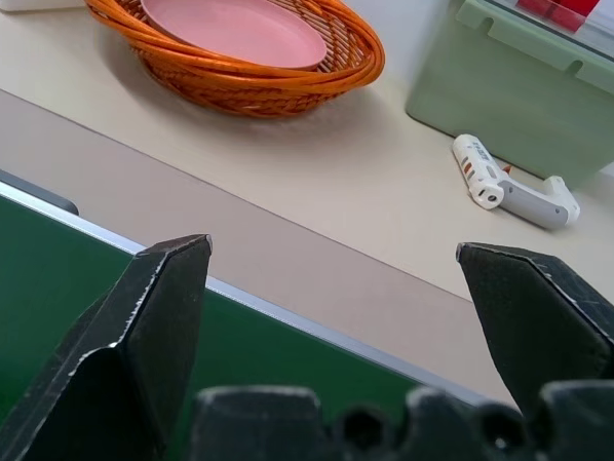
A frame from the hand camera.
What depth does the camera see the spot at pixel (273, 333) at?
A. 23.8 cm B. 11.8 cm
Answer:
B.
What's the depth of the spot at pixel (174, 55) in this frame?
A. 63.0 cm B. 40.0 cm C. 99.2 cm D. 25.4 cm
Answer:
D.
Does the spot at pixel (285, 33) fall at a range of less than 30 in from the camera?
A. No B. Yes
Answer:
B.
